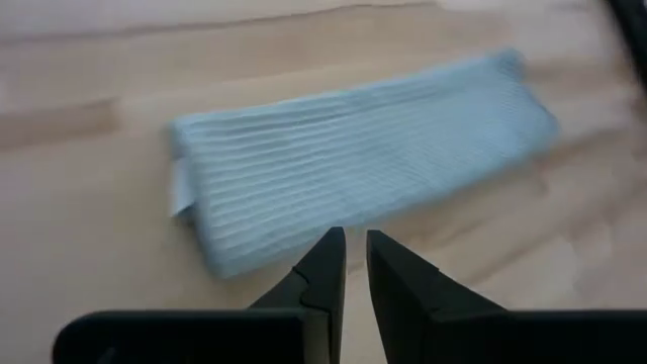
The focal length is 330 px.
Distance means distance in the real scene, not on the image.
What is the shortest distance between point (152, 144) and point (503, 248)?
31.2 cm

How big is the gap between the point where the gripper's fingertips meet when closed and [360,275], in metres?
0.149

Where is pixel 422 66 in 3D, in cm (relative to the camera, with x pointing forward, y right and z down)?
(32.2, 9.5, -11.7)

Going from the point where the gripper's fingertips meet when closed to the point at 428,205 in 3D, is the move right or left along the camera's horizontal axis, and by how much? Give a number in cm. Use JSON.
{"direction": "right", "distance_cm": 7.9}

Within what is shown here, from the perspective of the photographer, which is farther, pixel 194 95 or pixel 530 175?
pixel 530 175

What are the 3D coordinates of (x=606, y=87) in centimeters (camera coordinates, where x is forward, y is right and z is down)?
(43.9, 37.9, -13.2)

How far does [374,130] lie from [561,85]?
0.948 feet

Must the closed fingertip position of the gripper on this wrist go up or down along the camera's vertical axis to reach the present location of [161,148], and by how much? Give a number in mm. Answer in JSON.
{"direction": "up", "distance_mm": 44}

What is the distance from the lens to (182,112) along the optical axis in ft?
0.748

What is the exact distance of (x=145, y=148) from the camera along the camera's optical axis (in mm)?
214

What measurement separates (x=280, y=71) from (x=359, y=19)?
0.336 ft

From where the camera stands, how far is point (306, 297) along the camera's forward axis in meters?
0.063

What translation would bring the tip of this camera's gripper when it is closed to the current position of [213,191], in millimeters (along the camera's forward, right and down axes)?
(90, -79, -15)

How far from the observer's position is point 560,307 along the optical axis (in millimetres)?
319

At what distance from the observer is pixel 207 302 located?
0.682 ft

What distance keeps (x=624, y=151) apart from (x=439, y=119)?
0.301 meters

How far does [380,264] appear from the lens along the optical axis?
86 mm

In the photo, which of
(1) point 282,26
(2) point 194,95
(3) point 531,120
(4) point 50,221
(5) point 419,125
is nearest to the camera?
(4) point 50,221

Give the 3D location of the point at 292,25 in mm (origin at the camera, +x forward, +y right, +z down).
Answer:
(277, -29, -136)

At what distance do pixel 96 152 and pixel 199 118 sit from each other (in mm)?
66

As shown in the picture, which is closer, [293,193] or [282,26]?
[293,193]

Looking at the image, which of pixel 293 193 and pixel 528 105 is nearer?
pixel 293 193

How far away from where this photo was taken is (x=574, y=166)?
377mm

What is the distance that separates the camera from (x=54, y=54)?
0.207 meters

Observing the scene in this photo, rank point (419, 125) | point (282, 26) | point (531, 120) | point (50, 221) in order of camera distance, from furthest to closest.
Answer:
point (531, 120) > point (419, 125) > point (282, 26) > point (50, 221)

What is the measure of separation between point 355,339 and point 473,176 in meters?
0.180

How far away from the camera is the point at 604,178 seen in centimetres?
39.2
